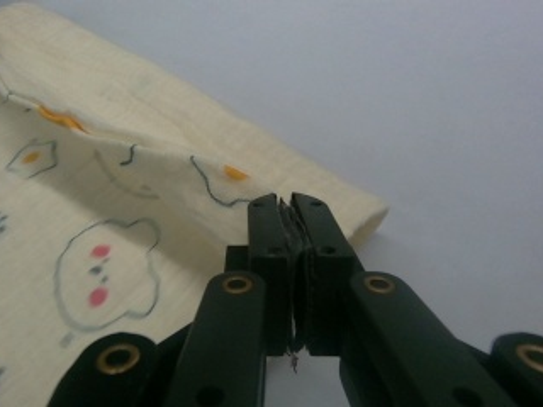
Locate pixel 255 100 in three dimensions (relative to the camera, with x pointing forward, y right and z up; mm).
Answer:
(230, -10, 64)

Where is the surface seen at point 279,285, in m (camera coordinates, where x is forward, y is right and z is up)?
(0.080, 0.002, -0.018)

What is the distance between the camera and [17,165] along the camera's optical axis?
0.676 feet

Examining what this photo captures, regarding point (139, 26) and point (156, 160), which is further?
point (139, 26)

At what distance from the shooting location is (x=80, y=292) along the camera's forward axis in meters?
0.160

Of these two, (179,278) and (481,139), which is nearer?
(179,278)

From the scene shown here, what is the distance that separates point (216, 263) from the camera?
0.160 metres

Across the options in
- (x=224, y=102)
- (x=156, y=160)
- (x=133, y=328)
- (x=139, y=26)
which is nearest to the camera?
(x=133, y=328)

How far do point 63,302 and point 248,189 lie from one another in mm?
97

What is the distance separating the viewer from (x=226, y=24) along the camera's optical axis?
28.1 centimetres

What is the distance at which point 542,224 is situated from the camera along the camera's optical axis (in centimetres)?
17.1

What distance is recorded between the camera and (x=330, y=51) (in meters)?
0.253

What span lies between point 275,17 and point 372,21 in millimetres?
72

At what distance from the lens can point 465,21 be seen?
265 millimetres

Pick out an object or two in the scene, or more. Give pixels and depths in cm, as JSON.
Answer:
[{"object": "pale blue-grey tabletop", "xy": [421, 94], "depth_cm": 22.4}]

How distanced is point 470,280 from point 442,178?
0.177ft

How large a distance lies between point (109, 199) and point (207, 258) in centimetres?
6.6

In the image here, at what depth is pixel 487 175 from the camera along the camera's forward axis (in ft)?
0.615
